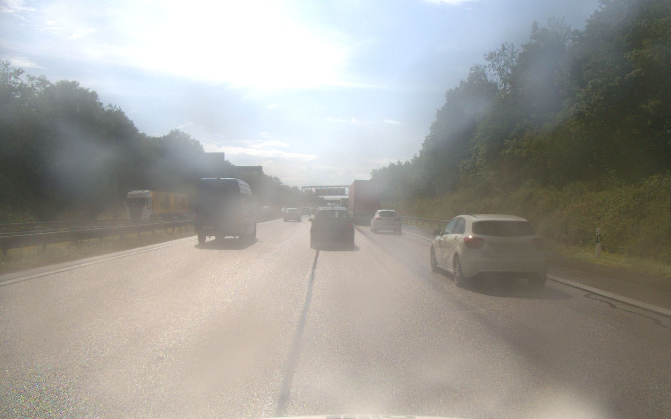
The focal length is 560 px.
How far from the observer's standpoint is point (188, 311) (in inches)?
329

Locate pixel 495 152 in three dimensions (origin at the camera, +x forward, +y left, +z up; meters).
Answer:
(49.42, -13.56, 4.45)

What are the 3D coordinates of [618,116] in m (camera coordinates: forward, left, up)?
(31.01, -15.25, 4.71)

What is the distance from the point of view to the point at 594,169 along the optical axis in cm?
3493

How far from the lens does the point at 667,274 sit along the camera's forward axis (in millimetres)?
14166

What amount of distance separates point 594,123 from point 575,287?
25553mm

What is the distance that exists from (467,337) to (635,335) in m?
2.17

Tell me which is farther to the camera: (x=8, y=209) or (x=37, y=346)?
(x=8, y=209)

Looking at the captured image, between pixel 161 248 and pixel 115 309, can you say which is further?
pixel 161 248

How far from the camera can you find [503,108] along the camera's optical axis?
50.9 meters

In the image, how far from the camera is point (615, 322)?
25.7ft

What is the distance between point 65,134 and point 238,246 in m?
60.1

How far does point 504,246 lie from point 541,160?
34.2 m

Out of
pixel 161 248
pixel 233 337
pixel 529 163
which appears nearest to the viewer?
pixel 233 337

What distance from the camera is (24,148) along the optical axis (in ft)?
218

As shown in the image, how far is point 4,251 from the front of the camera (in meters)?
13.2

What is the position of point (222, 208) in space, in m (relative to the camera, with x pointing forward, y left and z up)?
(22.26, 4.67, -0.10)

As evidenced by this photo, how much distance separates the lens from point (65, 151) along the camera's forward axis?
77256 millimetres

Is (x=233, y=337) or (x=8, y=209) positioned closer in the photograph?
(x=233, y=337)

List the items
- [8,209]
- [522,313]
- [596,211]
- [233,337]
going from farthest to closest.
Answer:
1. [8,209]
2. [596,211]
3. [522,313]
4. [233,337]

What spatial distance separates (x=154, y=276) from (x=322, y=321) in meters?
5.94

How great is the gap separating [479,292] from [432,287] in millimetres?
971

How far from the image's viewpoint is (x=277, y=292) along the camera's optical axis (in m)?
10.2
